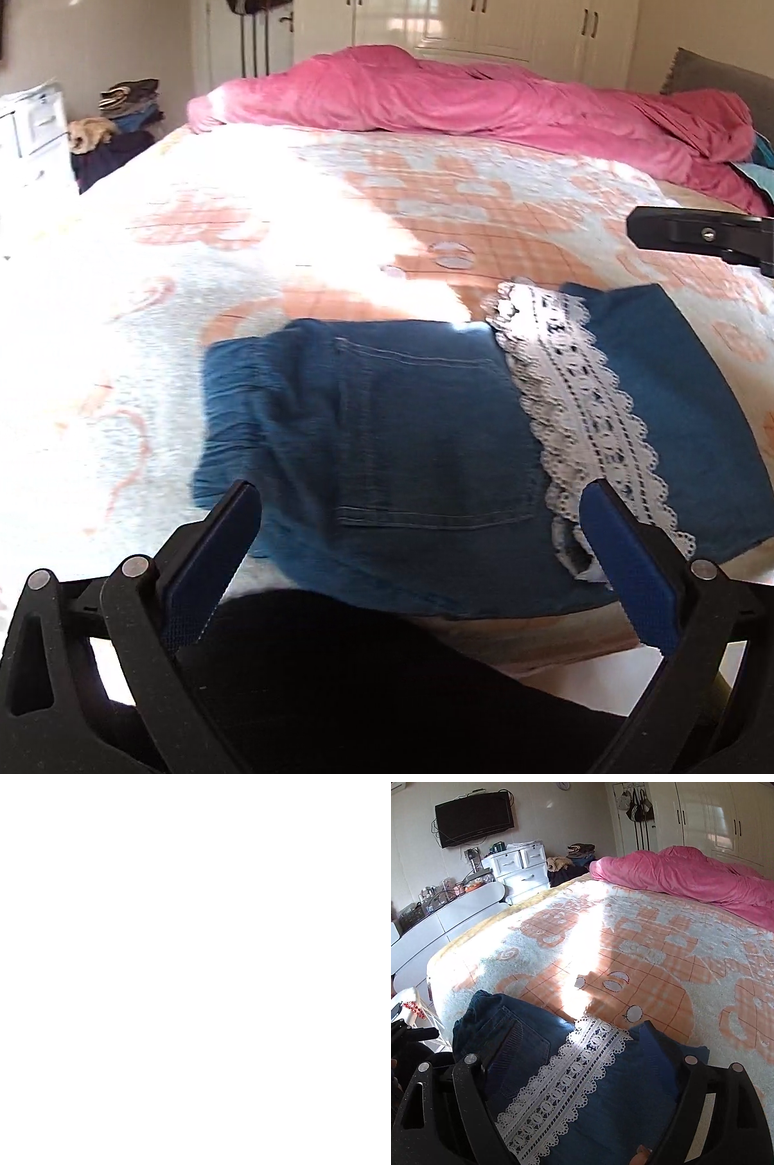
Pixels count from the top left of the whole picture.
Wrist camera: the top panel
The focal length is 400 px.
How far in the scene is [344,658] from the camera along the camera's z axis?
14.0 cm

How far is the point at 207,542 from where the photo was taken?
79mm

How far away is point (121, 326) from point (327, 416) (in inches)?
9.06

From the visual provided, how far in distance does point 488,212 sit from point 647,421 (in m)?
0.32

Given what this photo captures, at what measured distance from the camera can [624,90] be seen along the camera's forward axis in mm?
1916

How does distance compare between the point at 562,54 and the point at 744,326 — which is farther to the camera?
the point at 562,54

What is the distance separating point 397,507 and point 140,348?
226mm

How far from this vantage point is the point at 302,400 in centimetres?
17.7

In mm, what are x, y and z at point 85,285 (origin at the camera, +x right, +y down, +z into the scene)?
(-324, -103, 321)

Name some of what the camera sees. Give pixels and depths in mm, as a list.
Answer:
- bed [97,328]: 274 mm

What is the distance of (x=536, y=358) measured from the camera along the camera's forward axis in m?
0.23

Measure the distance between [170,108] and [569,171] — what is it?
3.06m

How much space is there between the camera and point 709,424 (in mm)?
208

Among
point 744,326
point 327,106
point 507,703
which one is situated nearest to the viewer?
point 507,703

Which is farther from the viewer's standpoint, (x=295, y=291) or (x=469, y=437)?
(x=295, y=291)

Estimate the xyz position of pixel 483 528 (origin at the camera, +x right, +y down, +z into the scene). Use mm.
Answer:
(43, 65, 168)

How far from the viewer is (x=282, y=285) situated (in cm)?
31.3

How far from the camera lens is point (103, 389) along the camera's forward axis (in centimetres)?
23.0
